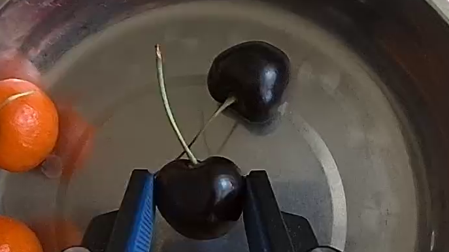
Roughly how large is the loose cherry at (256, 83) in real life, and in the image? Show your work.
True size ≈ 2.8 cm
Endpoints: (212, 61), (283, 97)
Size in the image = √((283 - 212)² + (97 - 61)²) = 80 px
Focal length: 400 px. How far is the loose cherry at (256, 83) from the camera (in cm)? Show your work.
Depth = focal length × true size / size in the image = 400 × 2.8 / 80 = 14.0 cm
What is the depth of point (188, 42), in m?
0.17
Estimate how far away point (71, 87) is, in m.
0.17
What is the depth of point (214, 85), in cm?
14.0
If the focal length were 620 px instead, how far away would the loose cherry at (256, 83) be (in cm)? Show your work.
Depth = focal length × true size / size in the image = 620 × 2.8 / 80 = 21.7 cm
